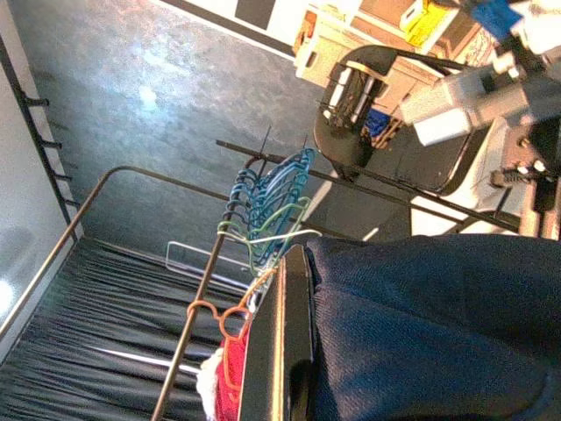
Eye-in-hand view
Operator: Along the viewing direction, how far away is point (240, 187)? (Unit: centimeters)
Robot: 96.1 centimeters.
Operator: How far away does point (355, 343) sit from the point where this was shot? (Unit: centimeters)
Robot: Roughly 6.6 centimeters from the viewpoint.
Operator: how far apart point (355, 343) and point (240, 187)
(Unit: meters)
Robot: Roughly 0.907 meters.
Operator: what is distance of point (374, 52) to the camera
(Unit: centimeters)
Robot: It's about 106.3 centimeters away.
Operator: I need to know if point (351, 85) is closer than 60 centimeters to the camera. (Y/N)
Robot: N
